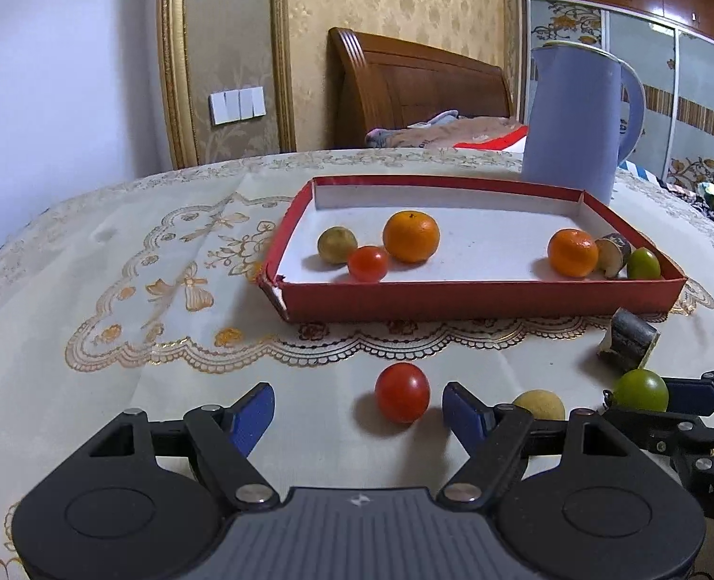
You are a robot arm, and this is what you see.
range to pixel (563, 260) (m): 0.239
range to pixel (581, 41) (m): 2.225
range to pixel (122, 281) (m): 0.261
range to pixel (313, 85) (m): 1.054
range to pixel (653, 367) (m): 0.165
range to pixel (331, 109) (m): 1.156
